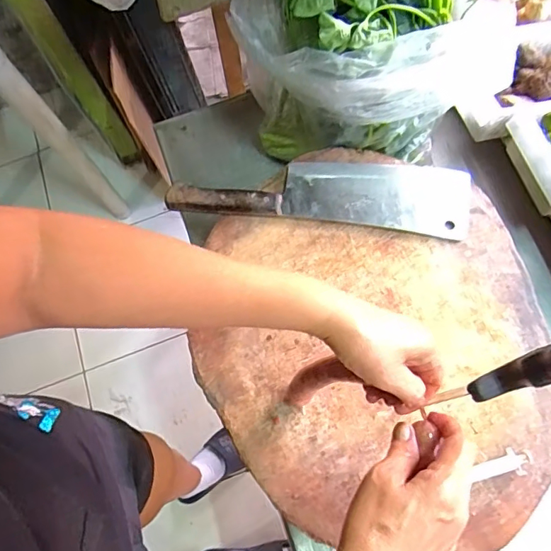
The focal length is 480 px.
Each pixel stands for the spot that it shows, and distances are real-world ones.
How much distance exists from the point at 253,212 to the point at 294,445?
10.74 inches

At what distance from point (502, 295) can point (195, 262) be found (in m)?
0.370

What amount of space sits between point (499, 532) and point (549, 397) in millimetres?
144

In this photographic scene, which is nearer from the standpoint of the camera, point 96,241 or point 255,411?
point 96,241

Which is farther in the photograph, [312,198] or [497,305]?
[312,198]

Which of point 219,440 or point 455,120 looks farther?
point 219,440

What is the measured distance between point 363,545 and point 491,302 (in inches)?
12.77

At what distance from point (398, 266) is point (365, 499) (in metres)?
0.293

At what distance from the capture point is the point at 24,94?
97.5 centimetres

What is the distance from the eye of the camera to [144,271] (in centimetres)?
34.2

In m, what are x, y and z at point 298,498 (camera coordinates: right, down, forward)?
(0.023, 0.227, 0.492)

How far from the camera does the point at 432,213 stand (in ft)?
1.908

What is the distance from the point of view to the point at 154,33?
3.829 feet

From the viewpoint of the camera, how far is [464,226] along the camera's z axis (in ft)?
1.886

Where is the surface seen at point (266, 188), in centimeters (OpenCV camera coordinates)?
(-1.1, -10.9, 61.2)

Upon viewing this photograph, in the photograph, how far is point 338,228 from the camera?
589 millimetres

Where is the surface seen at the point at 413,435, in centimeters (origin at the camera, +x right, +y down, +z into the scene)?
(11.0, 12.7, 38.7)

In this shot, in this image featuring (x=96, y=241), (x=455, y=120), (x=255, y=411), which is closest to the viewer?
(x=96, y=241)

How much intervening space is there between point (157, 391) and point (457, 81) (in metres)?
1.045

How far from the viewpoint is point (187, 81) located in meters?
1.311

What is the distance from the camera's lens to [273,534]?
1108 mm

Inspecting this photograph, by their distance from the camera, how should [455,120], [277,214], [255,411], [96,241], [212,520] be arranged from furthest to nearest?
[212,520] → [455,120] → [277,214] → [255,411] → [96,241]

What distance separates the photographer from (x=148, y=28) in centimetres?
114.9
